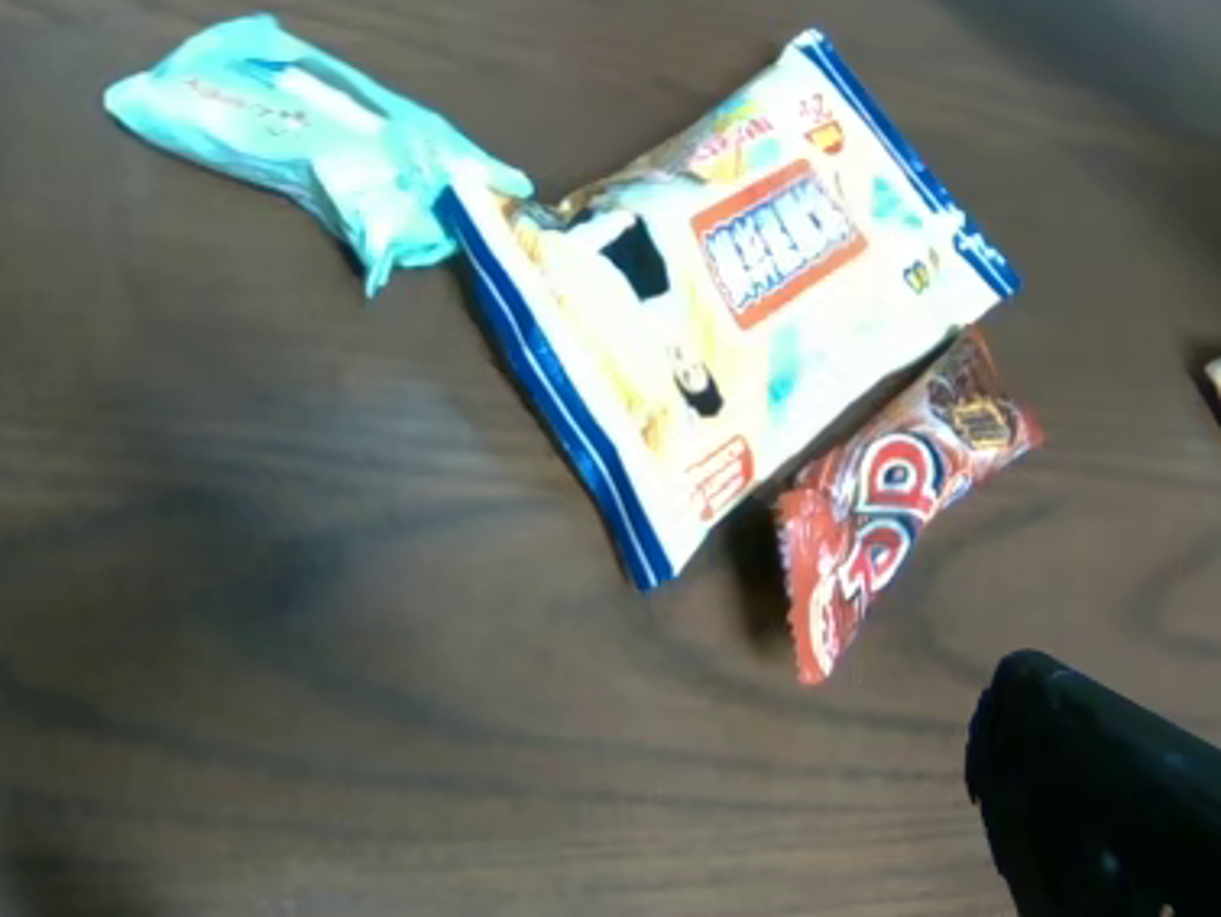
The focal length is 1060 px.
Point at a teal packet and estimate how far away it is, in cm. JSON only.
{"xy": [251, 102], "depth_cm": 34.2}
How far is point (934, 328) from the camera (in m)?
0.383
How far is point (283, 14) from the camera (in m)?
0.404
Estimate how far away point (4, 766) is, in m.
0.252
